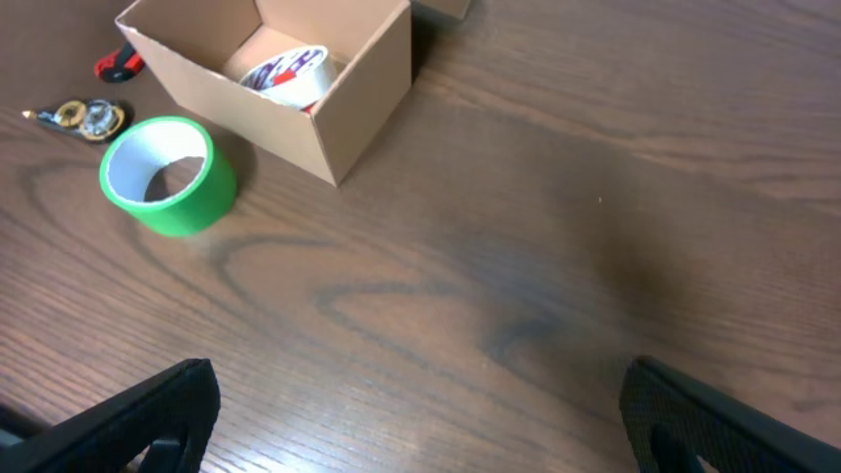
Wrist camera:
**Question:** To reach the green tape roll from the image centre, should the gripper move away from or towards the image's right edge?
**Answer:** away from

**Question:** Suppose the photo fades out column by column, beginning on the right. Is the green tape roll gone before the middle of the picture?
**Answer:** no

